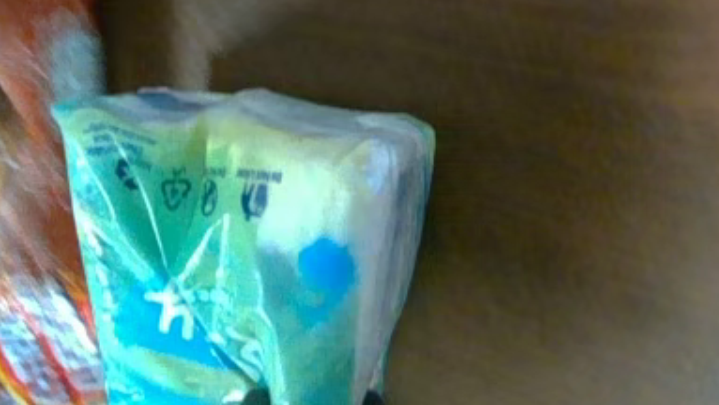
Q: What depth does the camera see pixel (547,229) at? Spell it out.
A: nine centimetres
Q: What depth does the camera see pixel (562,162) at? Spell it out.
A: nine centimetres
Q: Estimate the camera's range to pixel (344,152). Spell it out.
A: seven centimetres
